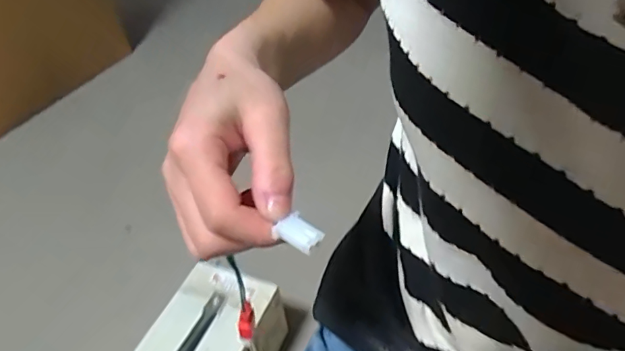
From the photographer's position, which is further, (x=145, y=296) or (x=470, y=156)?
(x=145, y=296)

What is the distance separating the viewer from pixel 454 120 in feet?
0.70

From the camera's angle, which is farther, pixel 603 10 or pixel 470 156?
pixel 470 156

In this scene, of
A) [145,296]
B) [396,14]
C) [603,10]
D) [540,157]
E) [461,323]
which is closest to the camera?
[603,10]

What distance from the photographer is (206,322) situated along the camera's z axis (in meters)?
0.75

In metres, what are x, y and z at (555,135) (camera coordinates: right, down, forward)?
(0.087, -0.015, 0.184)

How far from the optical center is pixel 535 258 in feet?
0.69

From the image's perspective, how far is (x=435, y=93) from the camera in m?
0.22

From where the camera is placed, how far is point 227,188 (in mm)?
219

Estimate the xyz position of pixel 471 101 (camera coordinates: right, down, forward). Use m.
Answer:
(0.063, -0.030, 0.204)

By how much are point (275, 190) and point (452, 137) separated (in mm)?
79

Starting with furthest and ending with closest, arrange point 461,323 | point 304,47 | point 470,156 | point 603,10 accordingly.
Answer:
point 304,47
point 461,323
point 470,156
point 603,10

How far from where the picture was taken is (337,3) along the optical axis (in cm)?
37.8

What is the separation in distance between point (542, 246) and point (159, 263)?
1.65 metres

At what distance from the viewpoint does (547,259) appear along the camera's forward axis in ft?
0.68

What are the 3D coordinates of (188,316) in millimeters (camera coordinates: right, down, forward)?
(-188, 214, 780)

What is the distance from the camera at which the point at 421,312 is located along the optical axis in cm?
32.7

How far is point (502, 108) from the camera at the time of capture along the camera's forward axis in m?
0.20

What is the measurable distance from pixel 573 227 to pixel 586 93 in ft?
0.16

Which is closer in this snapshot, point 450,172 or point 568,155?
point 568,155

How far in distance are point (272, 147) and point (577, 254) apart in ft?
0.43

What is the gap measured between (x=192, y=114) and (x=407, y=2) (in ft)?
0.36

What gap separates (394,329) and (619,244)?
0.653 ft
